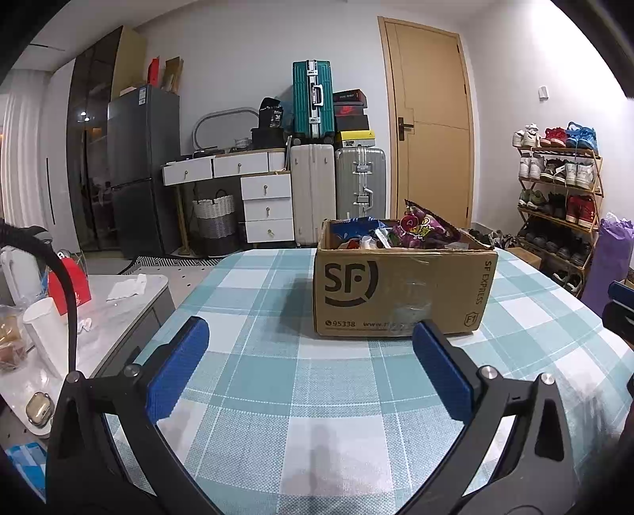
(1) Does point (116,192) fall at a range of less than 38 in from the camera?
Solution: nope
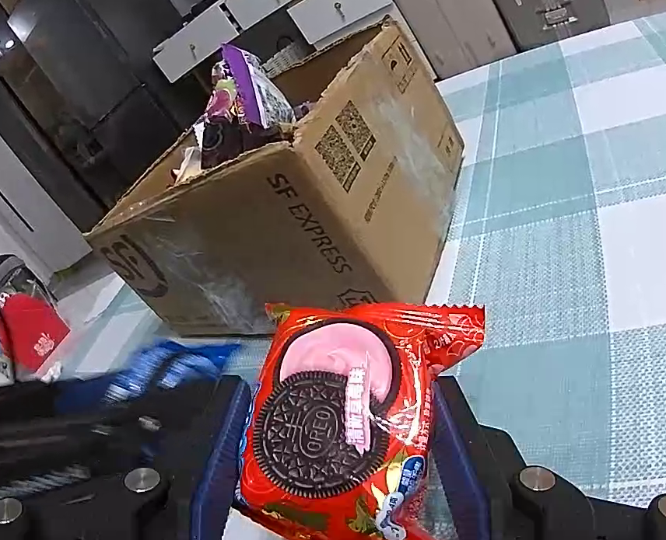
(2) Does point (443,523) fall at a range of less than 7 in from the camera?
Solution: yep
